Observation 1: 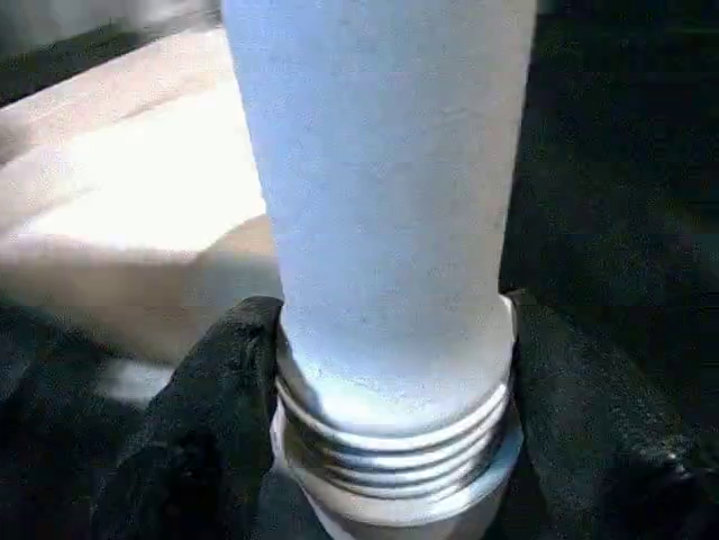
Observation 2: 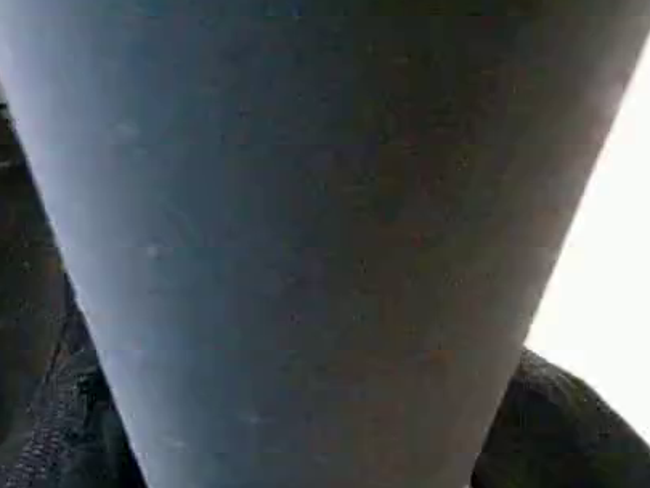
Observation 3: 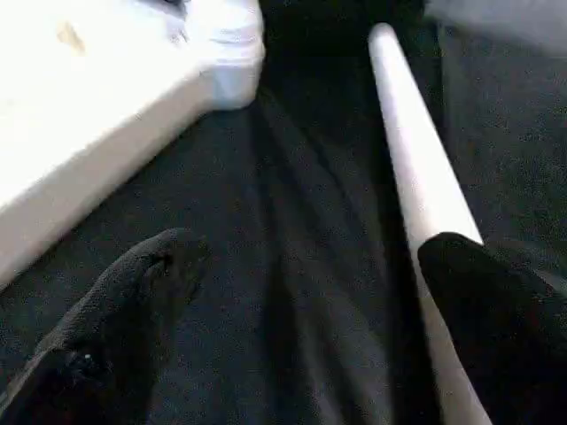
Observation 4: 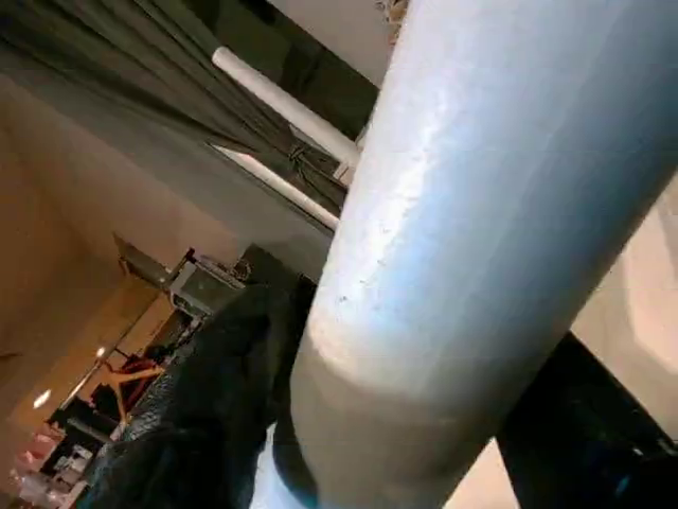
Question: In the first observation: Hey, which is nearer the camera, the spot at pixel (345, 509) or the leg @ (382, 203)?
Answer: The leg @ (382, 203).

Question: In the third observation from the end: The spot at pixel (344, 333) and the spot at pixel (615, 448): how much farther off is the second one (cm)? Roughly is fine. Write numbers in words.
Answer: Three centimetres.

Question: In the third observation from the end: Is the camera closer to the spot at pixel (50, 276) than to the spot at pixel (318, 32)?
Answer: No.

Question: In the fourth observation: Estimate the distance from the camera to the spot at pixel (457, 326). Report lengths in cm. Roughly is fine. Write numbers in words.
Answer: Six centimetres.

